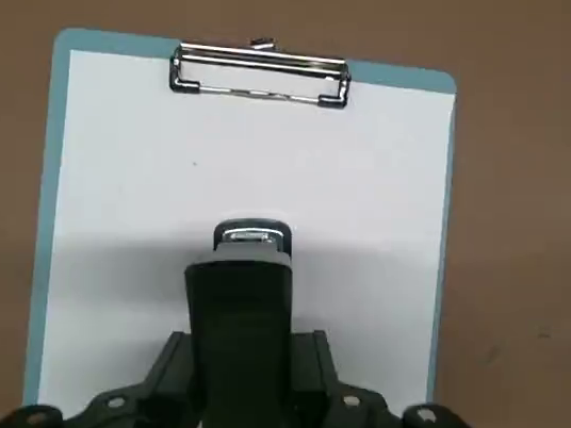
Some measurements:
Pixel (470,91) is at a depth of 24 centimetres.
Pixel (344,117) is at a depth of 23 centimetres.
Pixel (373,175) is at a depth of 23 centimetres.
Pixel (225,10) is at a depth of 23 centimetres.
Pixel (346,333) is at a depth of 23 centimetres.
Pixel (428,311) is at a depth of 23 centimetres.
